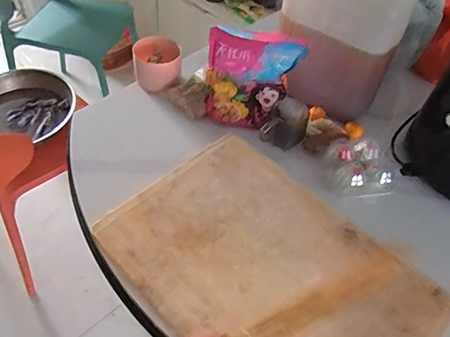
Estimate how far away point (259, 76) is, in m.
0.78
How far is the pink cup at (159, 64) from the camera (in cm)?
93.5
